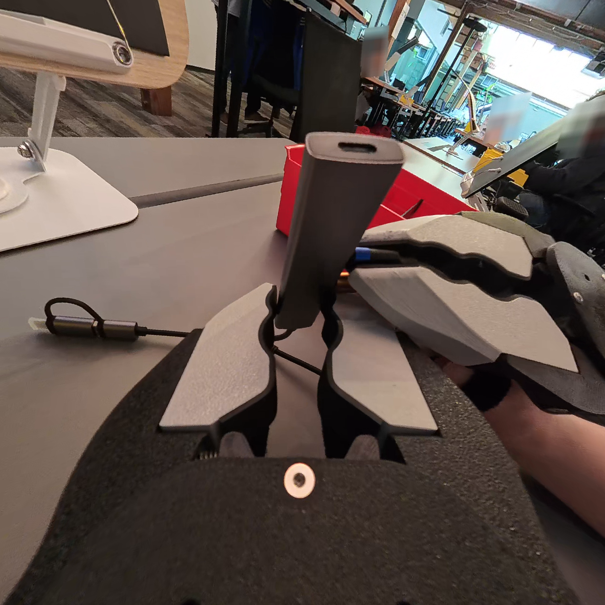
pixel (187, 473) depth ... 50mm
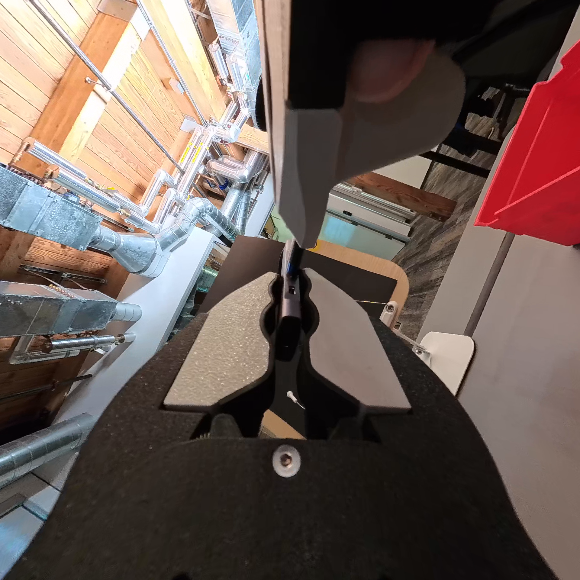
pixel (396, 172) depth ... 4804mm
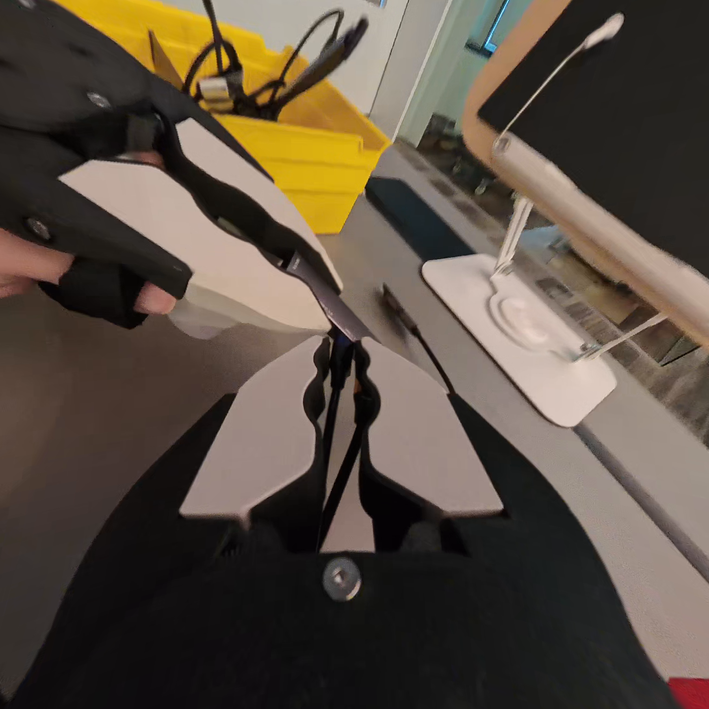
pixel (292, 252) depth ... 140mm
